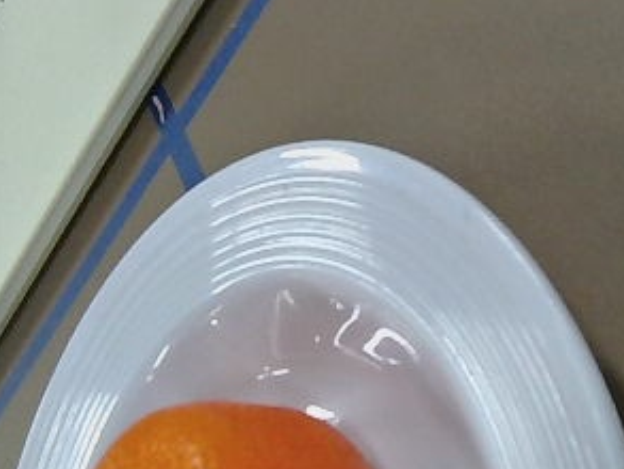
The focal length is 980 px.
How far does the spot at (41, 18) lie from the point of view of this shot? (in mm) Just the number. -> 465
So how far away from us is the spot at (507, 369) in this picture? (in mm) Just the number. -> 166
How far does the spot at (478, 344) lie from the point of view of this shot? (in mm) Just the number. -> 173
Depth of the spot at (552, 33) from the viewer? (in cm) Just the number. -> 22.3
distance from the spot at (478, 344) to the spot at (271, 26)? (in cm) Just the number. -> 17.3
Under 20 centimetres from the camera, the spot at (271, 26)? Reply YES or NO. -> NO
